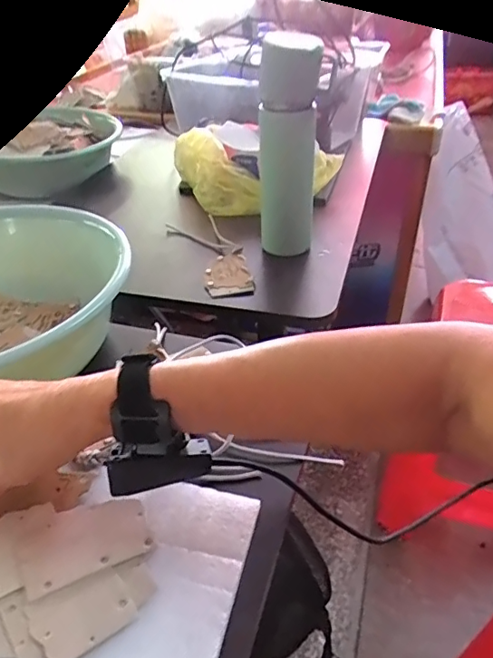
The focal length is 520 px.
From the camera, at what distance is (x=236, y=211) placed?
0.82 meters

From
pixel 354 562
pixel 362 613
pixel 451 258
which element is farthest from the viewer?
pixel 451 258

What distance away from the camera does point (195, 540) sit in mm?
359

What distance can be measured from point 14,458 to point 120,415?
3.00 inches

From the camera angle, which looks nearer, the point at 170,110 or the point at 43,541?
the point at 43,541

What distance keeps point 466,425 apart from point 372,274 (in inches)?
49.25

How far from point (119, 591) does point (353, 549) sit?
0.96 meters

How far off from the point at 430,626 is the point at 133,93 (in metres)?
1.58

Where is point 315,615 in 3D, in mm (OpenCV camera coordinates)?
(109, 452, 816)

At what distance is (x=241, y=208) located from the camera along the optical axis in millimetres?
812

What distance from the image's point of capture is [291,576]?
2.607 ft

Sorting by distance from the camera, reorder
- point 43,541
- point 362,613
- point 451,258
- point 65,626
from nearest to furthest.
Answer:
point 65,626, point 43,541, point 362,613, point 451,258

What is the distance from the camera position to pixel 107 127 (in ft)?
3.46

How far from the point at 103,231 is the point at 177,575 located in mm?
358

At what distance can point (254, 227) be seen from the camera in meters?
0.77

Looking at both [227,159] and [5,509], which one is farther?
[227,159]

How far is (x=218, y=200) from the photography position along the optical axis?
818mm

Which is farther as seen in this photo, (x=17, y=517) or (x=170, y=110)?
(x=170, y=110)

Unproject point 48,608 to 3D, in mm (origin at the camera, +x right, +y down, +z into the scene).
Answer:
(-121, 172, 318)

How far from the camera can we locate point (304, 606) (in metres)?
0.80

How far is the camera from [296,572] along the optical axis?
79.7 cm

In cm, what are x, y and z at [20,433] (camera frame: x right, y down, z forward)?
(-14.1, 6.5, 32.2)

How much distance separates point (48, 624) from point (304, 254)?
0.52 metres
